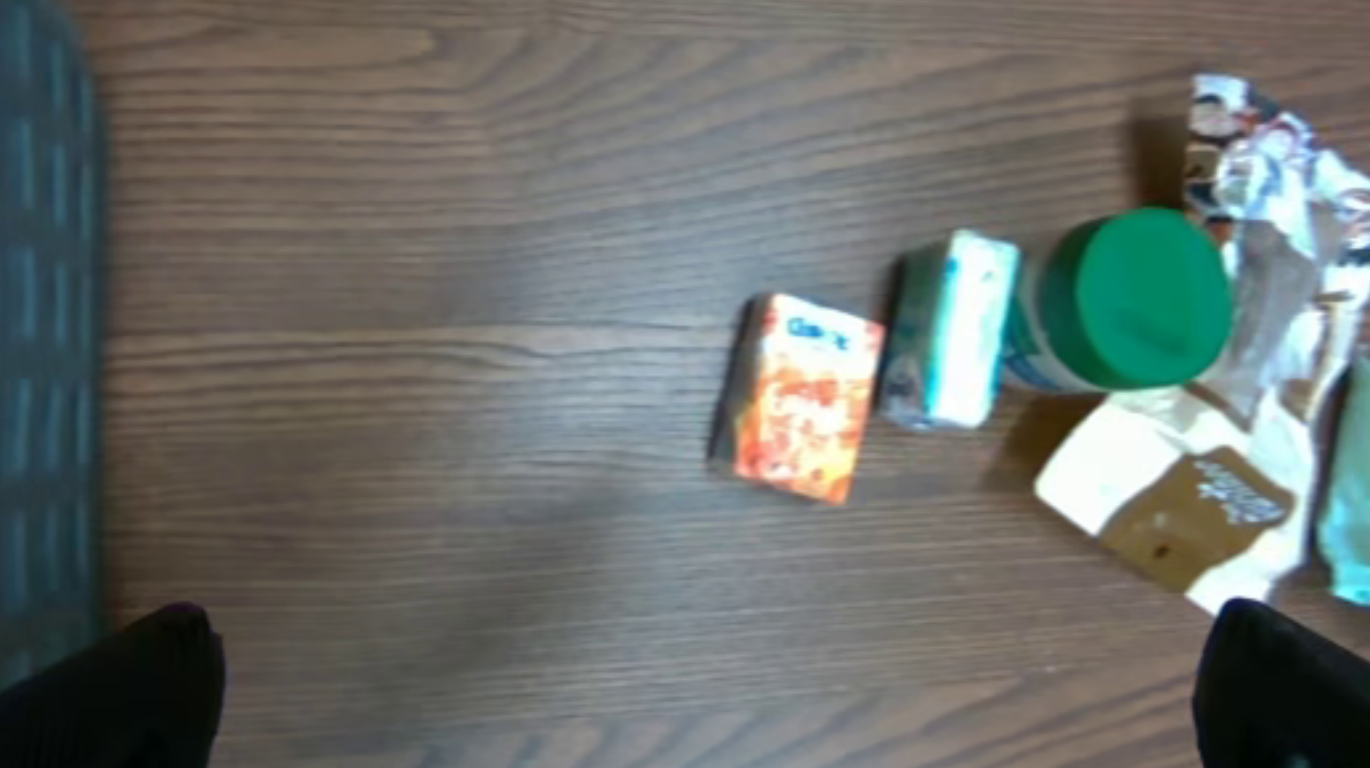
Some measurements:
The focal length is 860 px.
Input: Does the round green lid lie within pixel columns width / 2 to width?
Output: yes
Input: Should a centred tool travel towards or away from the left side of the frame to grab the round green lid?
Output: away from
